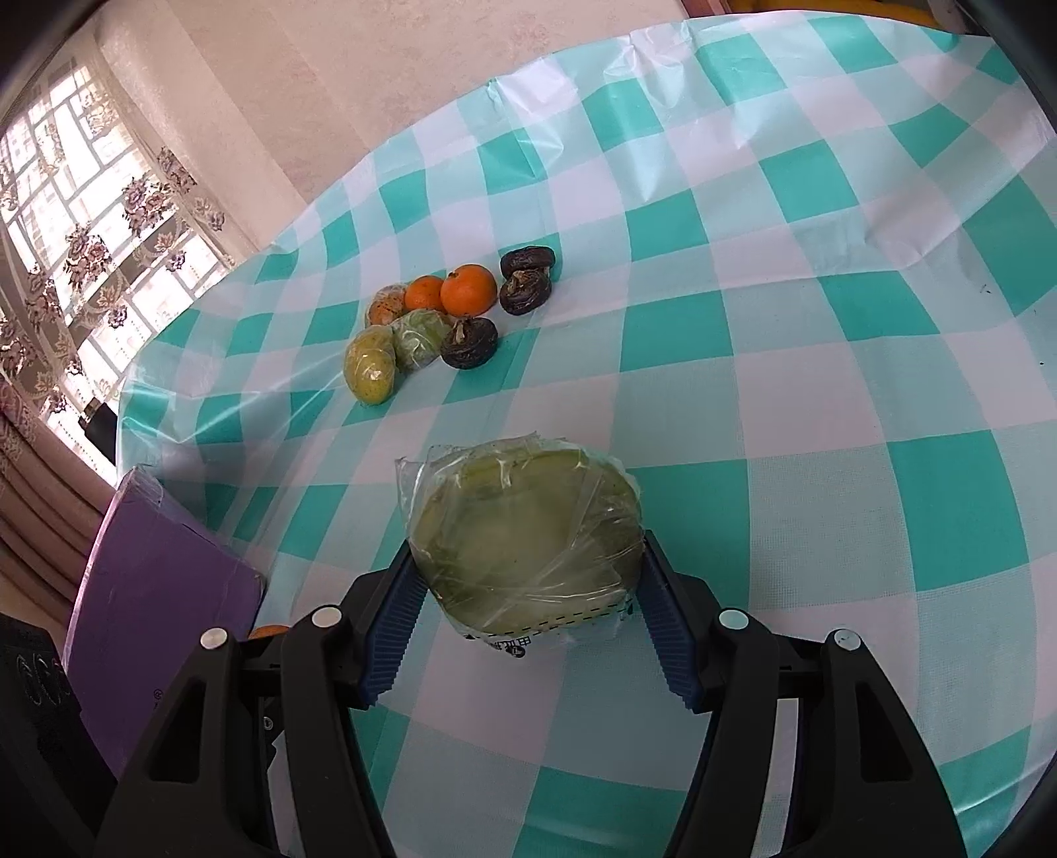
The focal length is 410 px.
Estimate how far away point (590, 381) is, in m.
0.202
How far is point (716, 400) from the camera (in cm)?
15.8
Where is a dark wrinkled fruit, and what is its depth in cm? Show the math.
Location: (471, 340)
Opposite edges: (454, 367), (488, 319)
Apparent size = sqrt((488 - 454)^2 + (367 - 319)^2) = 59 px
Real size ≈ 3.9 cm
Depth = focal length * real size / apparent size = 410 * 3.9 / 59 = 27.1 cm
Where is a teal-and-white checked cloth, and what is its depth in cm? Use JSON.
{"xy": [798, 218], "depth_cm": 19.2}
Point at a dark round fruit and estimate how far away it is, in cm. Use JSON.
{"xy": [530, 257], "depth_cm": 27.7}
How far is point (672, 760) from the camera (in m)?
0.084
